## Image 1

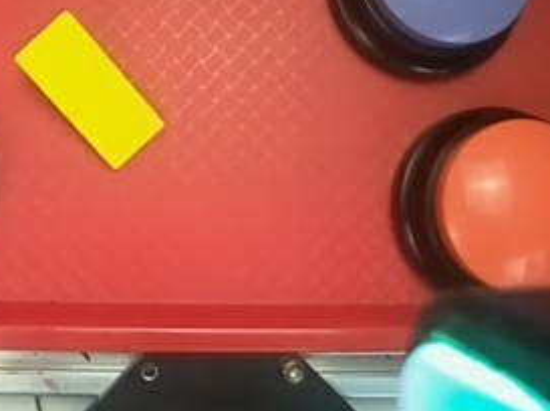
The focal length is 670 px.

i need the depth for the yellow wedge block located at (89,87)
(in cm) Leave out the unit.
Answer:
26.4
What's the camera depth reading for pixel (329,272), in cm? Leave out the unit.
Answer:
30.0
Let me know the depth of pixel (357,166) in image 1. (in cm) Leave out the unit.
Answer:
30.2
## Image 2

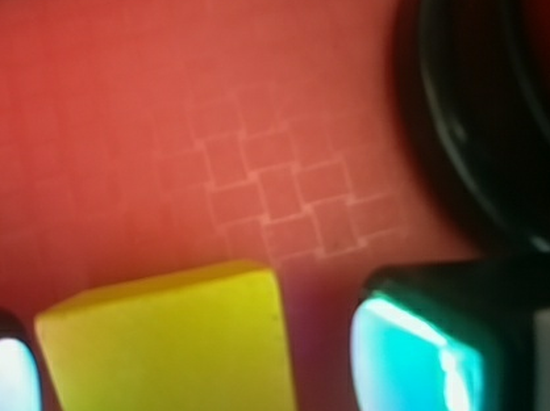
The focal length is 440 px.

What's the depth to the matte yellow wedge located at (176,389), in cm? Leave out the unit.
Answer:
5.2
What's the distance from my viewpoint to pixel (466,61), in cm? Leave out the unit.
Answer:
7.2
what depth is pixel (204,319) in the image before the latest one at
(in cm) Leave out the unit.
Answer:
28.5
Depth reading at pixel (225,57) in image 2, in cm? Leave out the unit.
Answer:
8.2
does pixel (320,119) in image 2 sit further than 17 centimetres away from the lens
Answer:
Nope
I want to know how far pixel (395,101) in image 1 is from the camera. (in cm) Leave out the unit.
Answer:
30.4
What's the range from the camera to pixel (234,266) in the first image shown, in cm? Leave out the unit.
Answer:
29.3
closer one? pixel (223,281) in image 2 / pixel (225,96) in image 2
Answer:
pixel (223,281) in image 2
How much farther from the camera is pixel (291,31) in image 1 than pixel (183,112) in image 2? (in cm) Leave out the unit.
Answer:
21.8
